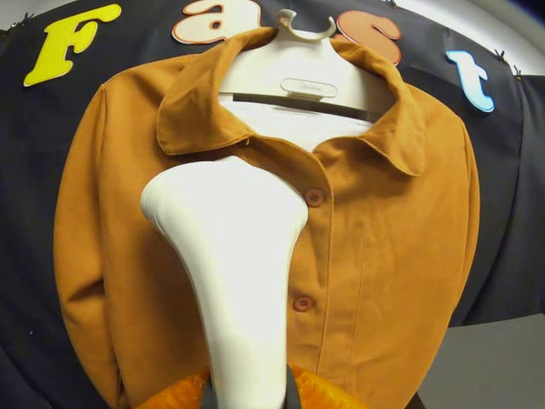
Determine whether the orange-brown button-up jacket at (383, 258) is positioned at a distance of less than 4 inches from the camera. Write 1 for yes and 0 for no.
0

Find the depth of pixel (68, 387).
22.7 inches

Now determine: the white garment steamer at (234, 275) or pixel (148, 236), which is farther from the camera?
pixel (148, 236)

Compute the depth of pixel (387, 303) in camera coordinates.
9.0 inches

Pixel (271, 402) is it farther from camera than pixel (203, 352)? Write 1 for yes and 0 for no.
0

what depth is pixel (391, 135) at
8.3 inches

Range to pixel (365, 211)?
9.0 inches

How far do you reckon the white garment steamer at (234, 275) is from the orange-brown button-up jacket at (383, 258)?
6.5 inches

